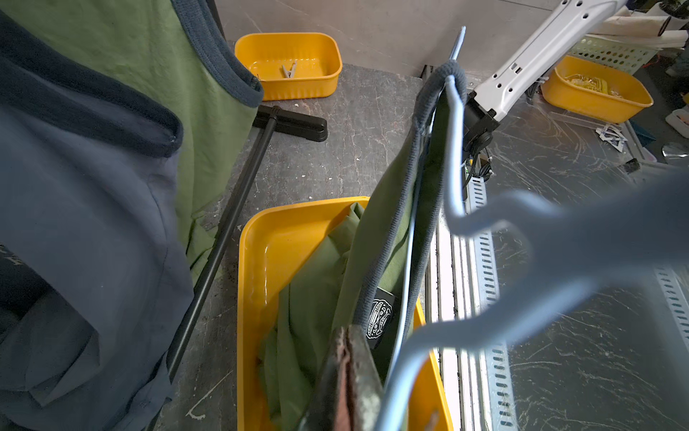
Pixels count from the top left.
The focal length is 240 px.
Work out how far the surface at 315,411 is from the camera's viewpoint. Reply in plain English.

The range from the camera to the surface at 315,411 is 60 mm.

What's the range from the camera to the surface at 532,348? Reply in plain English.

Along the camera's viewing axis, the surface at 532,348 is 399 mm out.

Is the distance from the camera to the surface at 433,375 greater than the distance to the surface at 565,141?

No

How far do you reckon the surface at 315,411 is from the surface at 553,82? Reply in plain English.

The surface at 553,82 lies at a distance from the surface at 315,411 of about 892 mm.

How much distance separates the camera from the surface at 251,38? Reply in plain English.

The camera depth at the surface at 251,38 is 595 mm.

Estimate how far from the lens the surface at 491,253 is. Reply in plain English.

Measured from the camera, the surface at 491,253 is 469 mm away.

